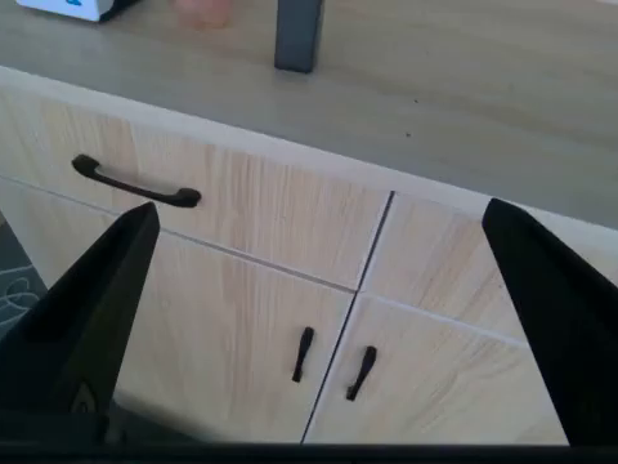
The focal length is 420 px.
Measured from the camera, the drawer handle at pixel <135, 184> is 39.1 cm away.
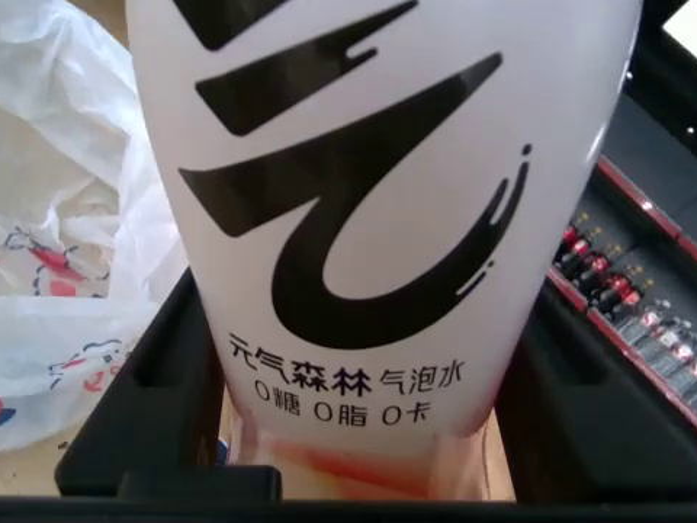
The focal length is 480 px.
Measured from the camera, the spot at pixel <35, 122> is 37.8 cm away.
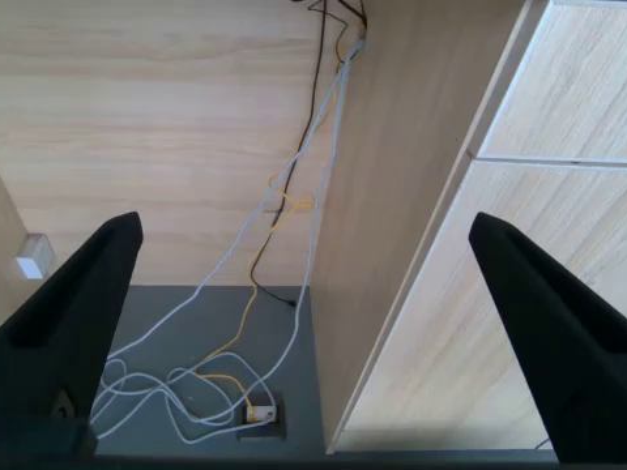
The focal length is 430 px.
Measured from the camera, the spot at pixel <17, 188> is 95.4 cm away.
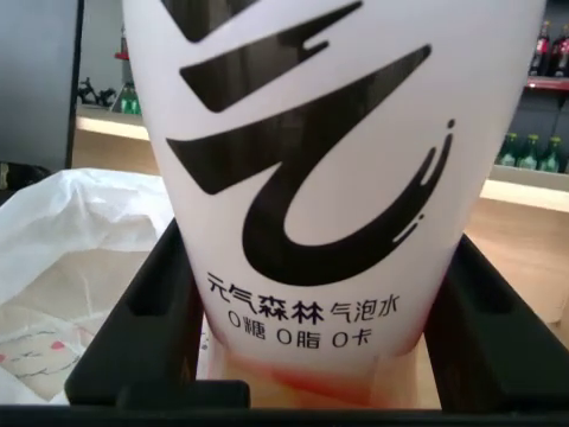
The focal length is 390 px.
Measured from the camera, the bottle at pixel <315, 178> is 5.8 cm away.
